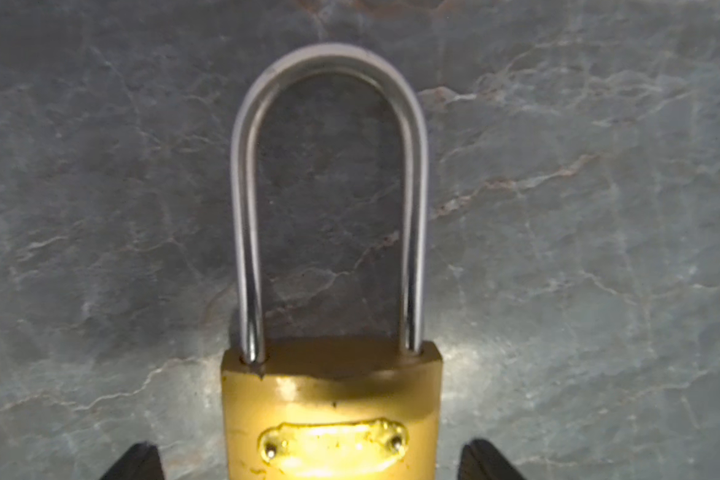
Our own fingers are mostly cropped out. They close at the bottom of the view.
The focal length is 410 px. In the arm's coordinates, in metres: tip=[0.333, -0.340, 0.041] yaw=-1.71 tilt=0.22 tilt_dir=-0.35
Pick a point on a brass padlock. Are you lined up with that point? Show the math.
Brass padlock: at (328, 412)
Spot straight below the gripper: (297, 436)
Error right in the picture ≈ 0.007 m
Error up in the picture ≈ 0.006 m
Picture right, in the arm's axes = (cos(yaw), sin(yaw)) = (cos(-1.71), sin(-1.71)) = (-0.139, -0.990)
Picture up, in the arm's axes = (-sin(yaw), cos(yaw)) = (0.990, -0.139)
Move = error right × picture right + error up × picture up = 0.007 × (-0.139, -0.990) + 0.006 × (0.990, -0.139) = (0.005, -0.008) m
New position = tip + move = (0.333, -0.340) + (0.005, -0.008) = (0.338, -0.348) m
Distance to move = √(0.005² + (-0.008)²) = 0.009 m
Lined up (within 0.02 m)? 0.009 < 0.02, so yes
